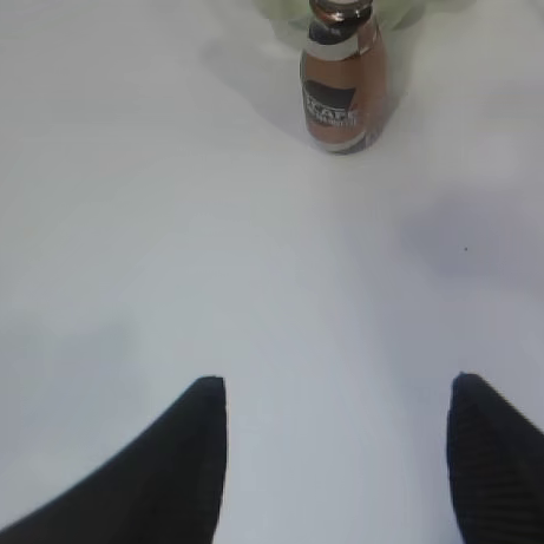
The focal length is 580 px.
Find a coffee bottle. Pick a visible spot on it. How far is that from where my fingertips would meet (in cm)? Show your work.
Where the fingertips would meet: at (337, 417), depth ≈ 12.0 cm
Coffee bottle: at (342, 71), depth ≈ 34.6 cm
Forward = object depth - fingertip depth = 34.6 - 12.0 = 22.6 cm
Right of the fingertips ≈ 0.7 cm
Down from the fingertips ≈ -14.6 cm
Distance = √(forward² + right² + down²) = √(22.6² + 0.7² + (-14.6)²) = 26.9 cm
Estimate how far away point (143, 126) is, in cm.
45.2
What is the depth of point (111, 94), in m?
0.461
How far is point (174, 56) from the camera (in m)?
0.469
